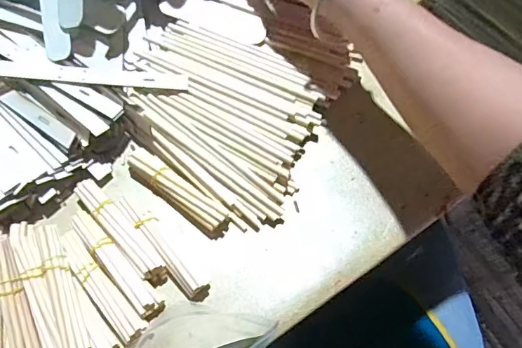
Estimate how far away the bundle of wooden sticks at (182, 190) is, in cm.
39.7
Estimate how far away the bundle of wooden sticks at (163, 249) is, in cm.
37.9
